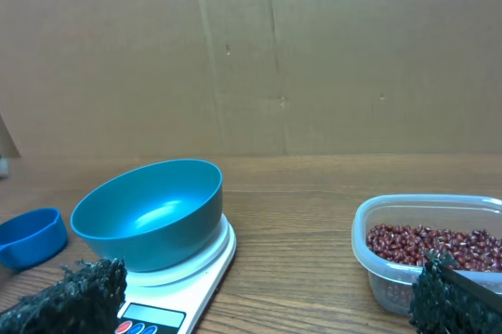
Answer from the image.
* **gripper line to the scale at pixel (169, 293), vertical (wrist cam):** 177 mm down
* **measured fingertip distance to the deep round blue bowl at pixel (144, 219):** 354 mm
* **sensor-to-small blue scoop at pixel (27, 240) distance:** 386 mm
